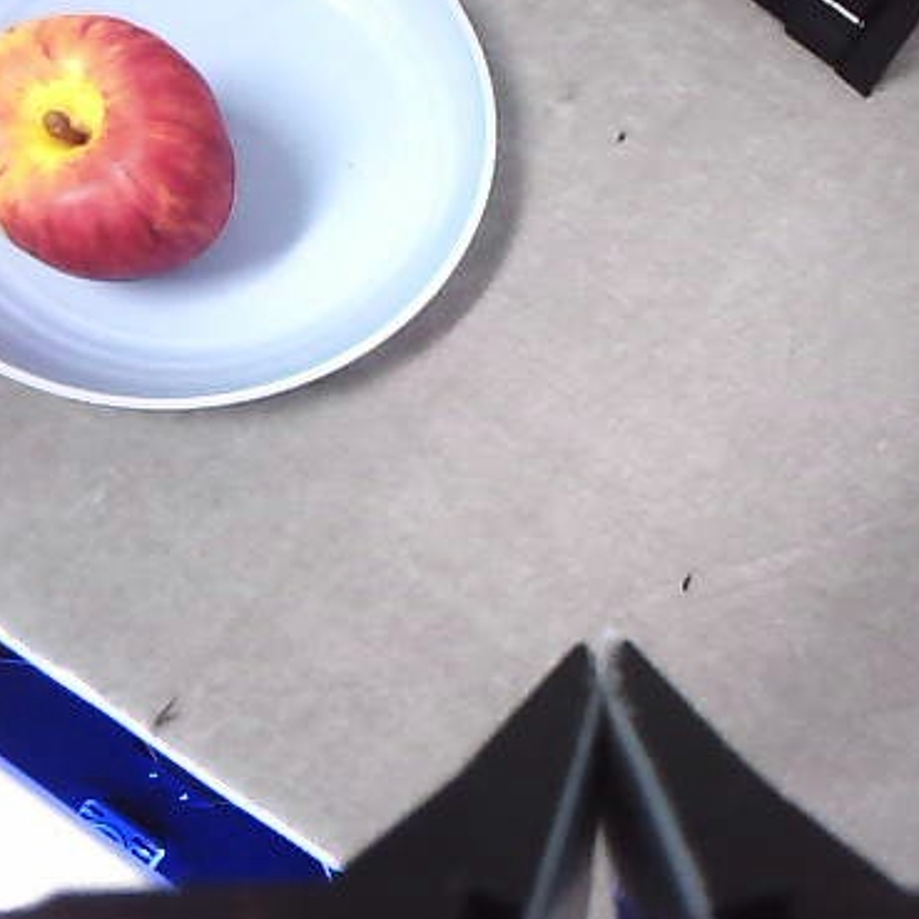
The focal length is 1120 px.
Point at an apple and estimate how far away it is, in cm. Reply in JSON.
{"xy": [95, 145], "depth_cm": 30.0}
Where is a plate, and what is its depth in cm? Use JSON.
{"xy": [327, 83], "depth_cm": 39.3}
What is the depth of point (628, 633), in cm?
35.7
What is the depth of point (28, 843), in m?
0.311
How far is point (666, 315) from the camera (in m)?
0.391
